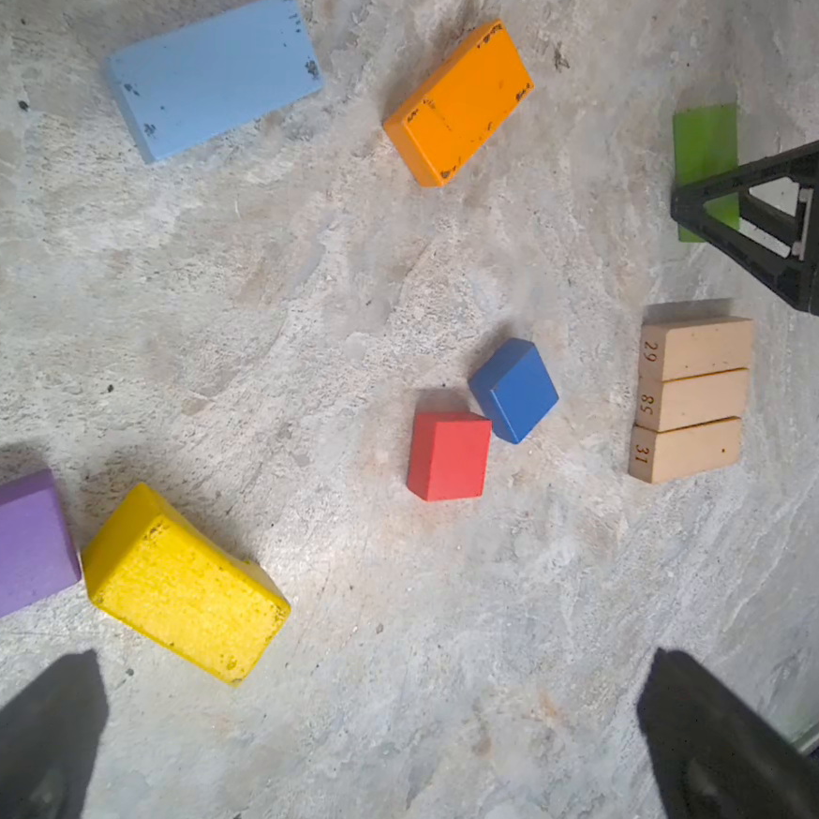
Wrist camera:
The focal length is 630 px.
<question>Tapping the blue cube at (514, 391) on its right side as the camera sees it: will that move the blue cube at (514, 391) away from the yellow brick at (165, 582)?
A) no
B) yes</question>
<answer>A</answer>
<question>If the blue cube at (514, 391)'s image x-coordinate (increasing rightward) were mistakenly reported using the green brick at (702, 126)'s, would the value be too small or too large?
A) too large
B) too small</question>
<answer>A</answer>
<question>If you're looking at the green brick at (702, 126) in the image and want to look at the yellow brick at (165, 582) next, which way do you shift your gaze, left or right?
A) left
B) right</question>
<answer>A</answer>
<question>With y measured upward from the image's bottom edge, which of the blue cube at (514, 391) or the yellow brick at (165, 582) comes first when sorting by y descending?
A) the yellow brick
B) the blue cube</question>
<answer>B</answer>
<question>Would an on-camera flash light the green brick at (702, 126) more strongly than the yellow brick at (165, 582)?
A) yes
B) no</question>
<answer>B</answer>
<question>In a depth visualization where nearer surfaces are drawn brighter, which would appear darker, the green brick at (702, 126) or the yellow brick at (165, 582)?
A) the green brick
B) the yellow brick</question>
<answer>A</answer>
